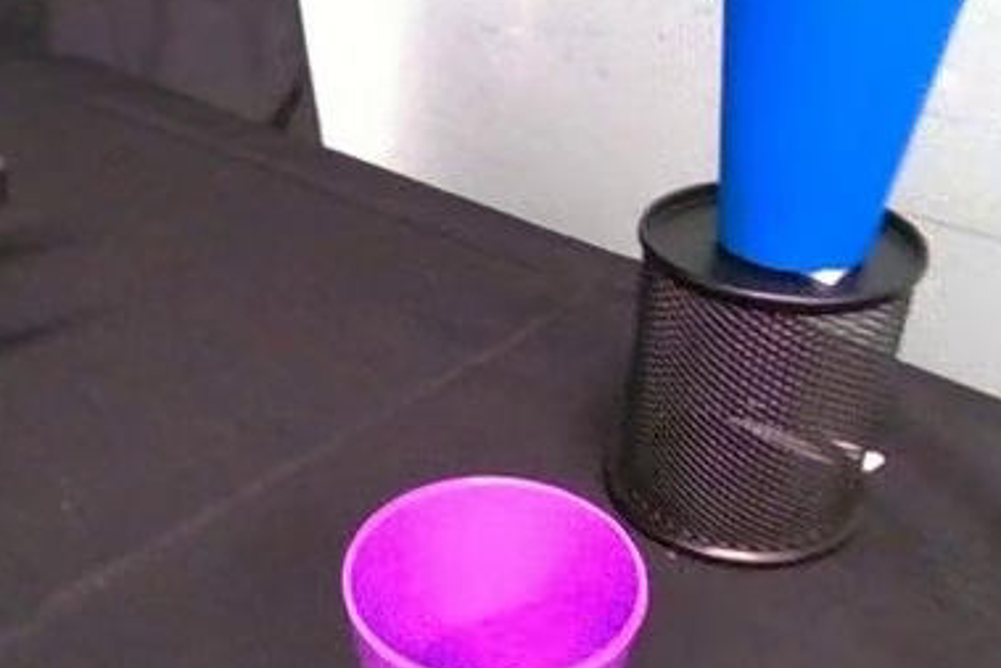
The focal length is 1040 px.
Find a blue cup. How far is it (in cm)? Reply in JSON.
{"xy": [835, 27], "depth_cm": 25.4}
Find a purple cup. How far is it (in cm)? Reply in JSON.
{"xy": [495, 590], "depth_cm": 25.3}
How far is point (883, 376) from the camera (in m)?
0.309
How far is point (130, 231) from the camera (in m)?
0.564
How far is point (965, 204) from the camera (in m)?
0.648
